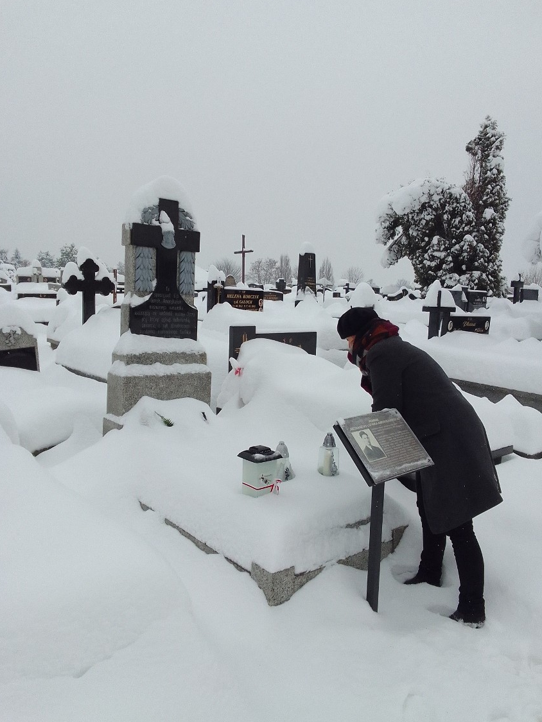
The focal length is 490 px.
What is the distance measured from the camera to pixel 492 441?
4.78 m

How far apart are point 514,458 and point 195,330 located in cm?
362

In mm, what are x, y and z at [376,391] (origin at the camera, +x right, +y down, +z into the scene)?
(631, 180, 2919)

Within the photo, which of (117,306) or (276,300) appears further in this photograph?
(276,300)

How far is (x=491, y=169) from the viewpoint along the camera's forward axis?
25836 millimetres

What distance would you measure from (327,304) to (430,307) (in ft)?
27.7

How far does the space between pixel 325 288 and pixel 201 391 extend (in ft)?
89.6

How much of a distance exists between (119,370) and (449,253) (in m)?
22.6

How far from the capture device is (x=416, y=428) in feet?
9.39

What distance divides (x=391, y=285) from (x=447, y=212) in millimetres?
10399

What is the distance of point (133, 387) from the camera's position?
15.8 feet

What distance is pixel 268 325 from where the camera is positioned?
12.1 m

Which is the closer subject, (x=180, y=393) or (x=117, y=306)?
(x=180, y=393)

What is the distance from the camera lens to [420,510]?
3.23m

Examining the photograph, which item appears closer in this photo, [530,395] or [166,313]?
[166,313]

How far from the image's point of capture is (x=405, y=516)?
354 centimetres

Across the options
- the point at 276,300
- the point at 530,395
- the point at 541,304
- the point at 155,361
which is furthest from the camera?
the point at 276,300

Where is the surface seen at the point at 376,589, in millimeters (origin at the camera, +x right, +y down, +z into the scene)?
(605, 1309, 2797)

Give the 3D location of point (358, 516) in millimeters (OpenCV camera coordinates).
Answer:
(580, 1033, 3234)

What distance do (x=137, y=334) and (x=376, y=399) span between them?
2.98 meters

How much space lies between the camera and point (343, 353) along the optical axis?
1049 cm

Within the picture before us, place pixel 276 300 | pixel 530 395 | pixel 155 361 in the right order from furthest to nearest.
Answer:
pixel 276 300
pixel 530 395
pixel 155 361

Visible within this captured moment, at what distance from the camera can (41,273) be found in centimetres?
3144
